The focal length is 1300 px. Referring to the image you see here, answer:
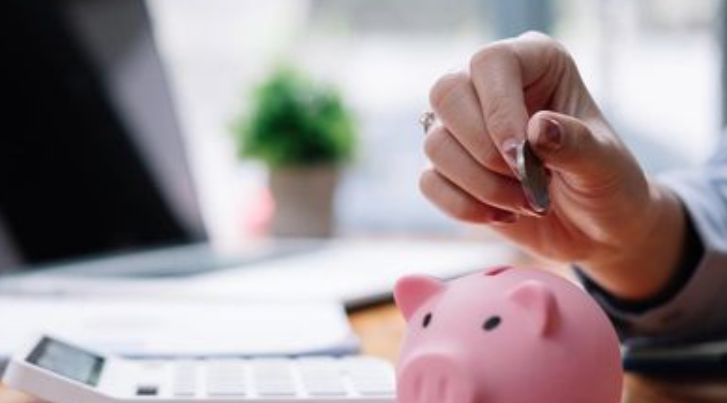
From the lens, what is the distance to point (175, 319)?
2.77 feet

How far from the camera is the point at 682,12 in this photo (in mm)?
2387

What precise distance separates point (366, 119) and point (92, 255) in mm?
1245

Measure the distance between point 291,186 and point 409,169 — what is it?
2.65 ft

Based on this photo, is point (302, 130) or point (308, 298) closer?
point (308, 298)

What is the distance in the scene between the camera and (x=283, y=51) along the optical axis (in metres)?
2.41

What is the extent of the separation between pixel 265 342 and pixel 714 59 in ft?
5.95

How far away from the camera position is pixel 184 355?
28.9 inches

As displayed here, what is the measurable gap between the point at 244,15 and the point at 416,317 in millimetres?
1950

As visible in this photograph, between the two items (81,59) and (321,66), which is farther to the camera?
(321,66)

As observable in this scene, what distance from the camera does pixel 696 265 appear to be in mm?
793

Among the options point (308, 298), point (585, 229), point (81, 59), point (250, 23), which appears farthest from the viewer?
point (250, 23)

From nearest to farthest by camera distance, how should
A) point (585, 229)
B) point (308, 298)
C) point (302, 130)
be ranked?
point (585, 229) < point (308, 298) < point (302, 130)

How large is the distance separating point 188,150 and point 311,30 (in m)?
0.97

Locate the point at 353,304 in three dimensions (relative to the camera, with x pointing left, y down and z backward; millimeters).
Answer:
(8, 81, -1021)

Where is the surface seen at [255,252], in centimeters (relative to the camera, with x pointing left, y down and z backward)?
(12, 5, -139)

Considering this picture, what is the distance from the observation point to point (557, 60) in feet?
2.06

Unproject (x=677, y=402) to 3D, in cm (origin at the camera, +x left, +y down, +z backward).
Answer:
(-16, 10, -67)

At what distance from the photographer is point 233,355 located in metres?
0.74

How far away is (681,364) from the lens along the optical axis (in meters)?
0.77

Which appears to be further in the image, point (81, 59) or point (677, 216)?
point (81, 59)

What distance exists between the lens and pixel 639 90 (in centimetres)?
239

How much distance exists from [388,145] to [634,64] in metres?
0.48
